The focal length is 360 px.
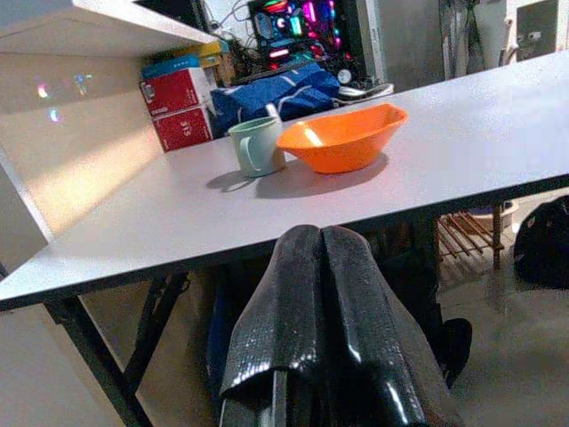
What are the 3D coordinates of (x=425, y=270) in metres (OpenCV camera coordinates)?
(0.388, 0.164, 1.012)

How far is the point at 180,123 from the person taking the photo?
1.055m

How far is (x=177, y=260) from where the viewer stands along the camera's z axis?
0.383m

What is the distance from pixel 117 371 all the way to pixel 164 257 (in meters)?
0.256

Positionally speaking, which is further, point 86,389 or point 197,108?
point 197,108

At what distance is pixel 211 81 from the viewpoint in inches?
48.23

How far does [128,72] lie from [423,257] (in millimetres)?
965

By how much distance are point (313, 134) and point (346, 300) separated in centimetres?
54.6

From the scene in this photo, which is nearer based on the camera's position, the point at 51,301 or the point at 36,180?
the point at 51,301

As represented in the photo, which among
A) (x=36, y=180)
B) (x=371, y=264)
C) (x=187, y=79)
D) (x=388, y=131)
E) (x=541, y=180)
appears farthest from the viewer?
(x=187, y=79)

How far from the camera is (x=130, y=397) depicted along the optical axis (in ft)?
1.799

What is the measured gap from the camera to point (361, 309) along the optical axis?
6.2 centimetres

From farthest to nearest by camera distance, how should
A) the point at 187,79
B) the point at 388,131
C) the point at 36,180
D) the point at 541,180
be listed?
the point at 187,79 > the point at 36,180 > the point at 388,131 > the point at 541,180

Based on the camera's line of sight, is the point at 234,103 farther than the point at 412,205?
Yes

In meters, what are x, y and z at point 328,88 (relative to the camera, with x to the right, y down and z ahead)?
(0.120, -0.363, 1.058)

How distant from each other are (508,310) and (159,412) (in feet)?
3.260

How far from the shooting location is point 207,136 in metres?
1.069

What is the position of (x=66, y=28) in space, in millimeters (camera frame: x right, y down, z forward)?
(-336, -279, 546)

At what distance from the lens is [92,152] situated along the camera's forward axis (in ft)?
2.444

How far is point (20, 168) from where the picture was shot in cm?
55.3

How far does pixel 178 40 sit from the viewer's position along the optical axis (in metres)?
0.928

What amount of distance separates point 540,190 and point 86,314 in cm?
56.0

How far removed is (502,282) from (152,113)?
4.024 ft
